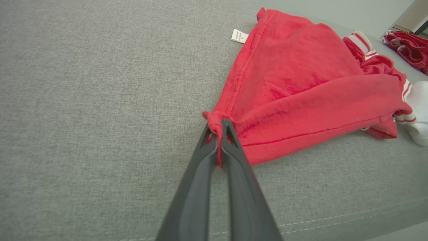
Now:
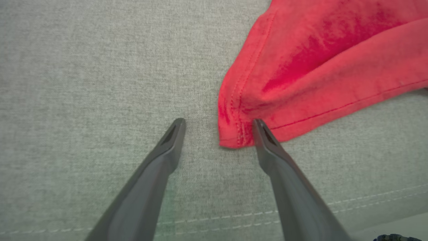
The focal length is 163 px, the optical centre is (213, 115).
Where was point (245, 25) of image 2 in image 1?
[216, 80]
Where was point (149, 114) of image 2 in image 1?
[134, 152]
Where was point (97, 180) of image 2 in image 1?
[91, 204]
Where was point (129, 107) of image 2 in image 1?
[119, 147]
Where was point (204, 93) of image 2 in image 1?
[178, 136]
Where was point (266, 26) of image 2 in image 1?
[230, 84]
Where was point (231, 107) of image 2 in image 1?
moved
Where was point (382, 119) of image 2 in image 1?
[321, 157]
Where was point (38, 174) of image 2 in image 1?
[45, 198]
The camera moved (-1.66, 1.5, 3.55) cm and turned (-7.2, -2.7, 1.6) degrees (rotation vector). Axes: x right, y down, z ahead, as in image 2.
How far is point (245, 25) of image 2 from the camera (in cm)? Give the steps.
Match in image 1: (216, 80)
Lens distortion: small
With the camera's turn undone = (216, 80) rotated by (7.2, 2.7, -1.6) degrees = (223, 58)
Disparity in y = 58 - 25 = 33 px
Pixels from centre = 58 - 115 = -57 px
Depth = (focal length * move down - pixels from centre * move ahead) / disparity = (163 * 1.5 - (-57) * 3.55) / 33 = (244.5 - (-202.35)) / 33 = 446.85 / 33 = 13.5 cm
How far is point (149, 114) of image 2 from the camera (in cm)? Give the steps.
Match in image 1: (134, 152)
Lens distortion: small
With the camera's turn undone = (134, 152) rotated by (7.2, 2.7, -1.6) degrees = (146, 132)
Disparity in y = 132 - 114 = 18 px
Pixels from centre = 132 - 115 = 17 px
Depth = (focal length * move down - pixels from centre * move ahead) / disparity = (163 * 1.5 - 17 * 3.55) / 18 = (244.5 - 60.35) / 18 = 184.15 / 18 = 10.2 cm
